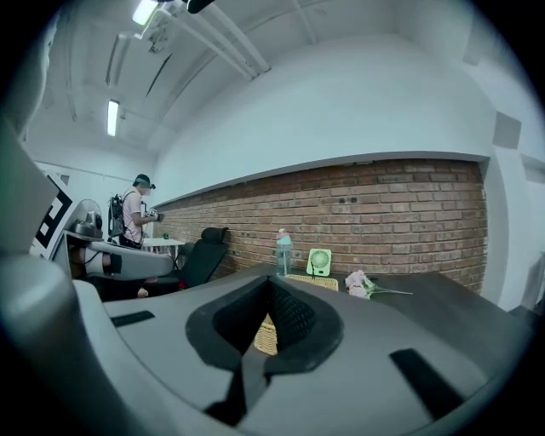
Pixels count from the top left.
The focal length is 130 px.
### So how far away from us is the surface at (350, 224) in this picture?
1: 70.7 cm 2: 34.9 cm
1: 70.7 cm

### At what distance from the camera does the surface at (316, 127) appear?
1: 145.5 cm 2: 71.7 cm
2: 71.7 cm

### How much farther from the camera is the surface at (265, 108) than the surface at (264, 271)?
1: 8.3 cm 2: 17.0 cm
2: 17.0 cm

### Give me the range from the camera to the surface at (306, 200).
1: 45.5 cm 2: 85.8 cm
2: 85.8 cm

